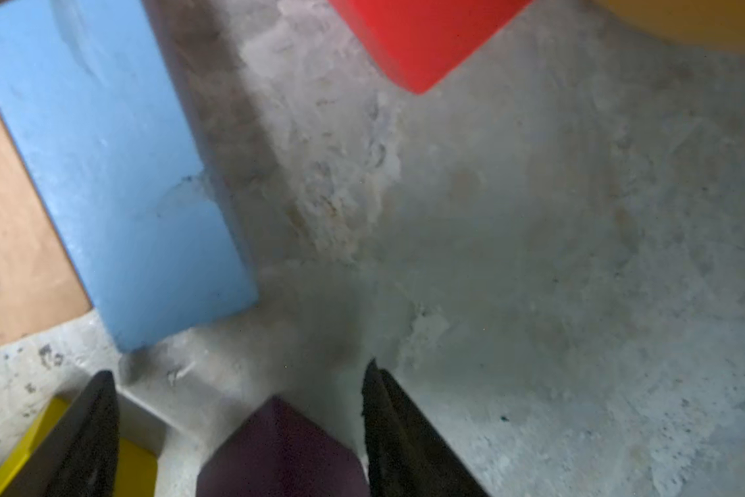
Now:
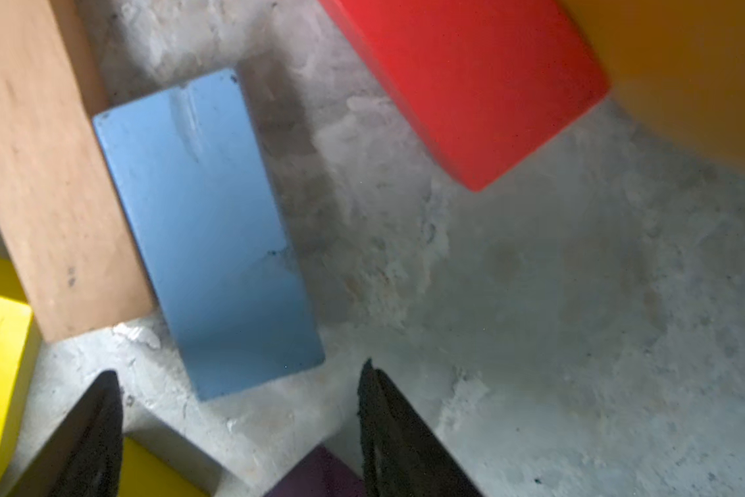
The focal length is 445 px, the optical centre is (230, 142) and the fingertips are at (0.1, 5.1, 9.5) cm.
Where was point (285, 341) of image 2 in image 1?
[215, 277]
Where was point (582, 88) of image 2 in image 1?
out of view
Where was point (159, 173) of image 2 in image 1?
[46, 88]
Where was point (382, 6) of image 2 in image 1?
out of view
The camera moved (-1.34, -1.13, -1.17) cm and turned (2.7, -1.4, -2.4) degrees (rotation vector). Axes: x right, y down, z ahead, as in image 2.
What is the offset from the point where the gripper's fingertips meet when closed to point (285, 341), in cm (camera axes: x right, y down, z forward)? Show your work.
In image 1: (215, 277)
Lens distortion: small
Without the rotation = (215, 277) rotated by (-2.7, 1.4, 2.4) degrees = (220, 300)
Parallax in x = 220 - 285 = -65 px
Pixels from centre = 220 - 230 = -10 px
Depth = (focal length * move right - pixels from centre * move ahead) / parallax = (445 * (-1.34) - (-10) * (-1.17)) / (-65) = (-596.3 - 11.7) / (-65) = -608 / (-65) = 9.4 cm
Right of the camera ~ 1.2 cm
Down from the camera ~ 3.9 cm
From the fingertips = (right, down, depth) - fingertips = (1.2, 3.9, 9.4) - (0.1, 5.1, 9.5) = (1.1, -1.2, -0.1) cm
Would closing now pinch that exact spot? maybe
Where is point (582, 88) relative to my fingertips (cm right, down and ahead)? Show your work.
In image 1: out of view, so can't triangulate
Depth by eye ~ 7.9 cm
Right of the camera = (x - centre x) * depth / focal length = (582 - 230) * 7.9 / 445 = 6.2 cm
Down from the camera = (y - centre y) * depth / focal length = (88 - 142) * 7.9 / 445 = -1.0 cm
From the fingertips = (right, down, depth) - fingertips = (6.2, -1.0, 7.9) - (0.1, 5.1, 9.5) = (6.1, -6.1, -1.6) cm
Would closing now pinch that exact spot? no
